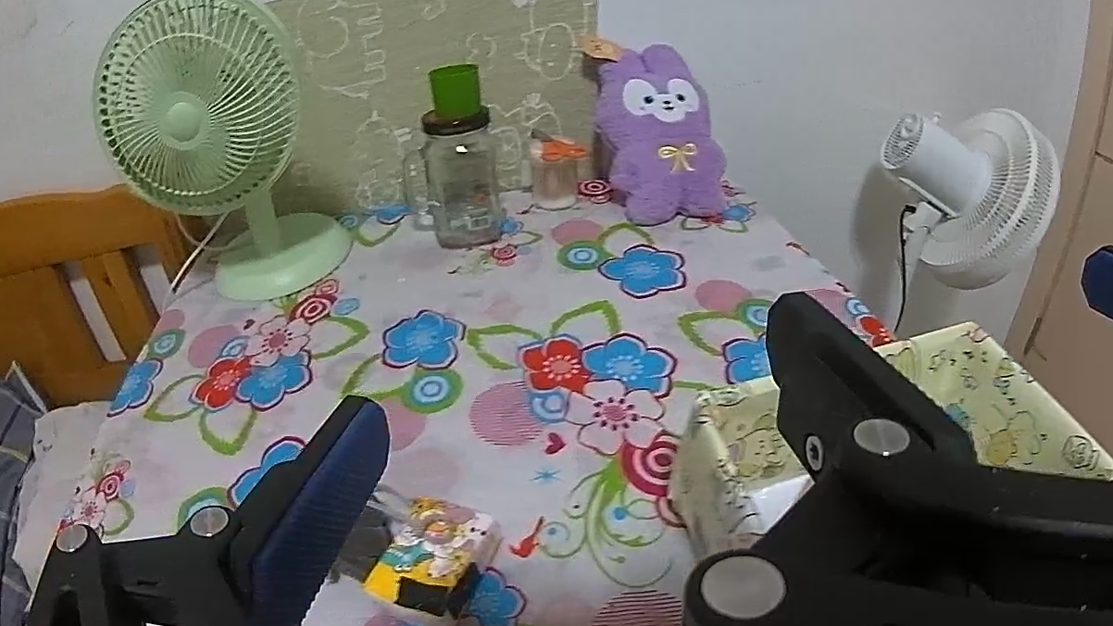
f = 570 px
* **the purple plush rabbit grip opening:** 0.118 m
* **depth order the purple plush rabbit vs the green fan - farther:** the purple plush rabbit
